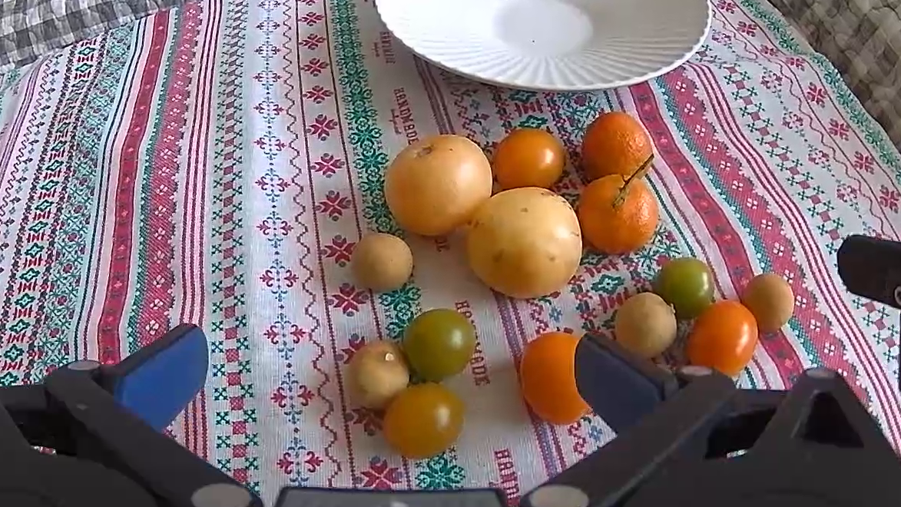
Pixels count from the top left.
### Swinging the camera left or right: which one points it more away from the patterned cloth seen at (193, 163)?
right

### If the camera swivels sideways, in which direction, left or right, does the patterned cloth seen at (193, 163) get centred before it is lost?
left

